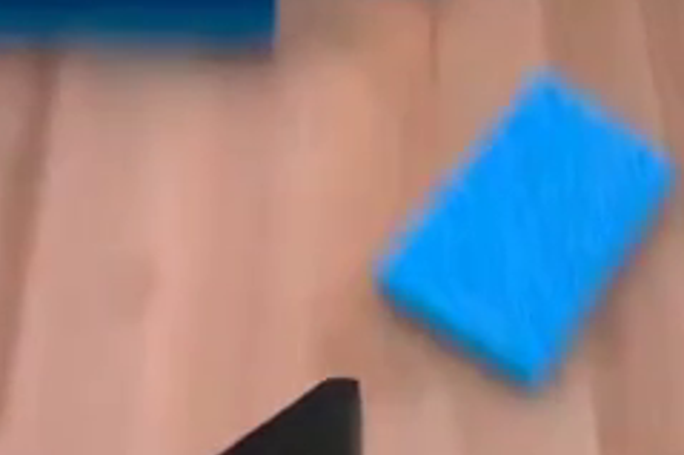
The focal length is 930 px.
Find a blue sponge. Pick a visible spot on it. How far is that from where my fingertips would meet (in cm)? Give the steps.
Where the fingertips would meet: at (557, 427), depth ≈ 11.0 cm
Blue sponge: at (499, 270), depth ≈ 29.6 cm
Ahead = object depth - fingertip depth = 29.6 - 11.0 = 18.6 cm
Right of the fingertips ≈ -0.1 cm
Down from the fingertips ≈ -1.7 cm
Total distance = sqrt(ahead^2 + right^2 + down^2) = sqrt(18.6^2 + (-0.1)^2 + (-1.7)^2) = 18.7 cm
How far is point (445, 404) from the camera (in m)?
0.293
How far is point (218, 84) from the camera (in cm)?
33.5
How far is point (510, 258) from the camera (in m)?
0.299
